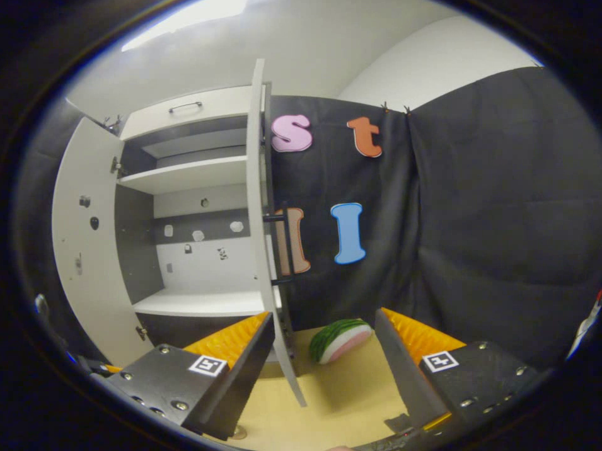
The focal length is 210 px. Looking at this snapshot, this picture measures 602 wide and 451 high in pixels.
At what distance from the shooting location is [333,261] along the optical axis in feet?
3.027

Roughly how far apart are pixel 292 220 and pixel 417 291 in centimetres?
87.0

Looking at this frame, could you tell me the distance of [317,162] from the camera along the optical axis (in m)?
0.902

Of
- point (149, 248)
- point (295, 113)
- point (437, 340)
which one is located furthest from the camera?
point (295, 113)

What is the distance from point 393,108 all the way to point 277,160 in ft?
3.218

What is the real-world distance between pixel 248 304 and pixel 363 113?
122.3 centimetres

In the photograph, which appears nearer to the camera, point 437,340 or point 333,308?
point 437,340

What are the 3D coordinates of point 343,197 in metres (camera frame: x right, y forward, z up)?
(0.201, 0.929, 0.151)

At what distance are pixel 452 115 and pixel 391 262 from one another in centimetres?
99.6

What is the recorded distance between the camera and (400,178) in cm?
95.9

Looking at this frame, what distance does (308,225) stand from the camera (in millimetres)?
896

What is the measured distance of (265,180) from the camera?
478 millimetres

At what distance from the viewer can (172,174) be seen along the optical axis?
0.499 m

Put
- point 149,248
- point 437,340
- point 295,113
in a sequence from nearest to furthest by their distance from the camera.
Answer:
point 437,340, point 149,248, point 295,113

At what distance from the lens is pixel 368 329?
2.263 feet

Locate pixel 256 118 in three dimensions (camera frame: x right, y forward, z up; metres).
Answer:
(-0.068, 0.251, 0.176)

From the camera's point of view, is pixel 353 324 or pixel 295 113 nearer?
pixel 353 324

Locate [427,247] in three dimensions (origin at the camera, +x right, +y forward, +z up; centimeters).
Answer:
(68.2, 93.7, -13.7)

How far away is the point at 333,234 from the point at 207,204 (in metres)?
0.570

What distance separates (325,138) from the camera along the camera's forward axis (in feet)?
3.003

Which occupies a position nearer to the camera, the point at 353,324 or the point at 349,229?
the point at 353,324

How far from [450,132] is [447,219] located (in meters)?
0.535

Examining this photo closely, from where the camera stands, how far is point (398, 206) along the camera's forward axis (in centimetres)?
95.0
